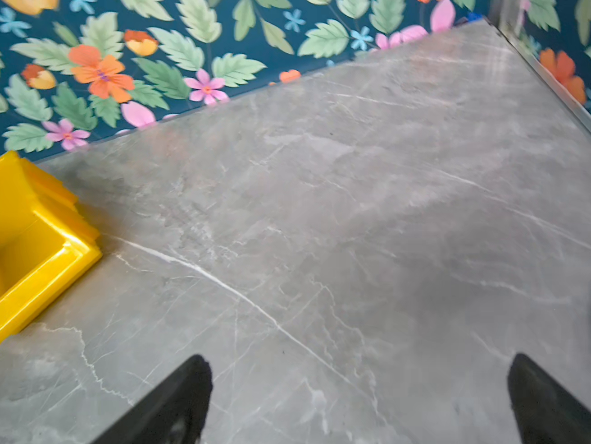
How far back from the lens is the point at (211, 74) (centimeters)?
47.6cm

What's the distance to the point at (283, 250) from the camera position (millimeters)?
313mm

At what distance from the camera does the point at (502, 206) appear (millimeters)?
246mm

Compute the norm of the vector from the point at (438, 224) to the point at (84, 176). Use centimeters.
50.1cm

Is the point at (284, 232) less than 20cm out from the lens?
no

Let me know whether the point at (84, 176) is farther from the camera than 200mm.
yes

